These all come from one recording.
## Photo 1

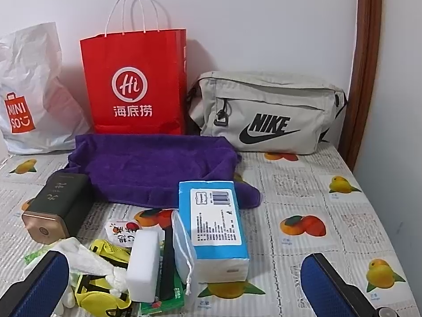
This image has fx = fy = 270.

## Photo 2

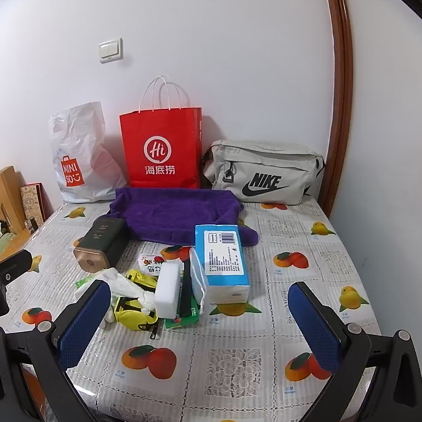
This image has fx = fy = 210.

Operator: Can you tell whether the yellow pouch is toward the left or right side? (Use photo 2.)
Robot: left
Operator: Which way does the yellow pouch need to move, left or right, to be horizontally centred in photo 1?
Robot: right
